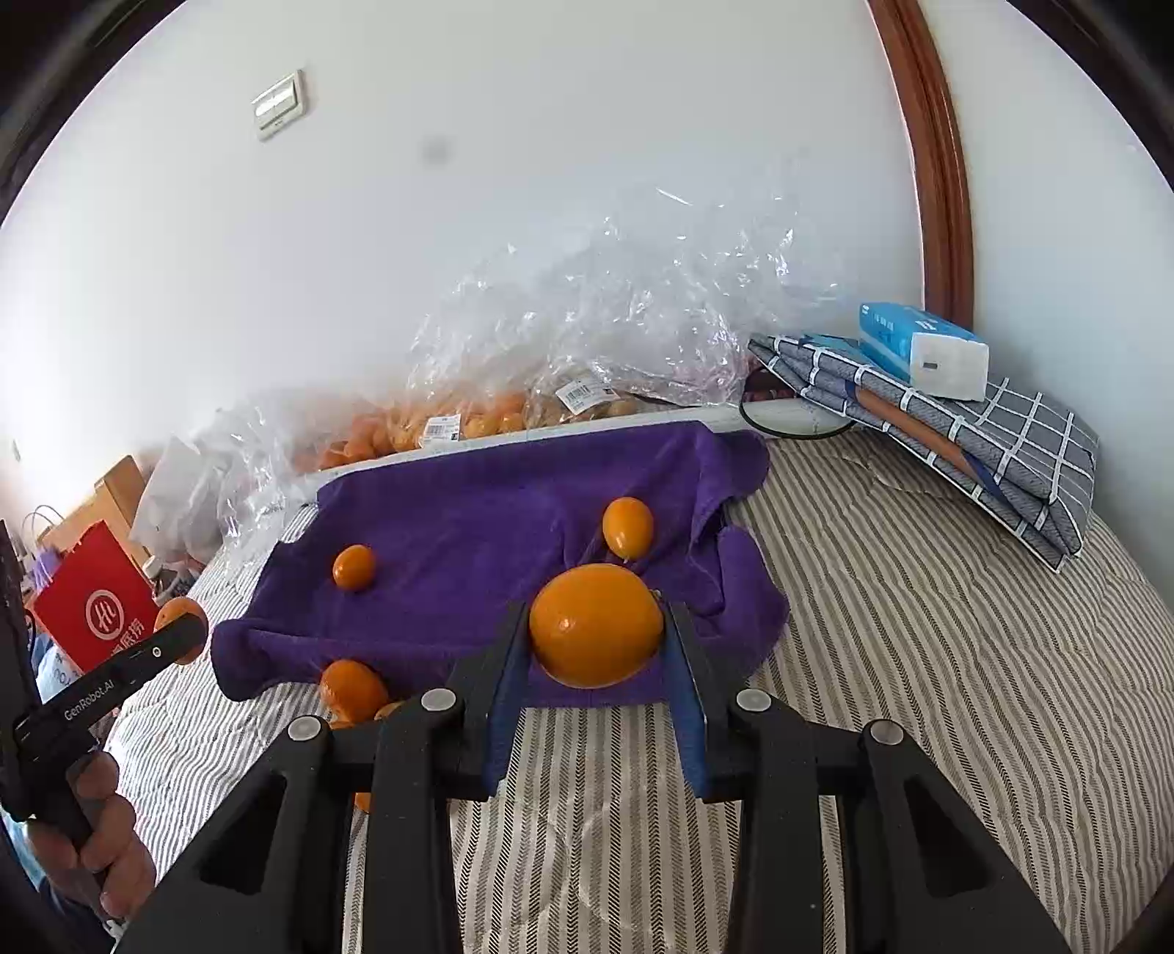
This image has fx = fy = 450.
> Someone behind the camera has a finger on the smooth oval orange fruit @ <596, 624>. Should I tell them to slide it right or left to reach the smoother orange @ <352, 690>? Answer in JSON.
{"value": "left"}
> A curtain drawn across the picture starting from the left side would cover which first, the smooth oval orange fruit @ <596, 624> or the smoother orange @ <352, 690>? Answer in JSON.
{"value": "the smoother orange"}
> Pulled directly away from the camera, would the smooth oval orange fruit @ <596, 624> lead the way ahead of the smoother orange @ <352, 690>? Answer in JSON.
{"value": "no"}
